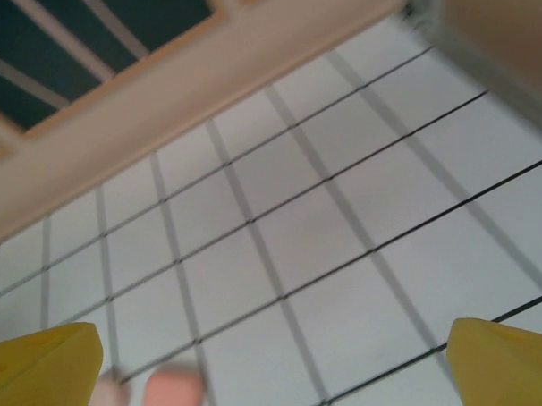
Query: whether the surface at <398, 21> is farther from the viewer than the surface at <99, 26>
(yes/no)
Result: Yes.
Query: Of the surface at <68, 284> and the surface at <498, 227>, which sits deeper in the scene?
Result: surface at <68, 284>
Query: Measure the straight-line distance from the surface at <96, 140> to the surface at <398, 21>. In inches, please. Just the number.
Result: 18.4
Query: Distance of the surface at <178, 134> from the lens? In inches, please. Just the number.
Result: 21.1
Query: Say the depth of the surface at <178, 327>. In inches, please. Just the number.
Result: 14.7
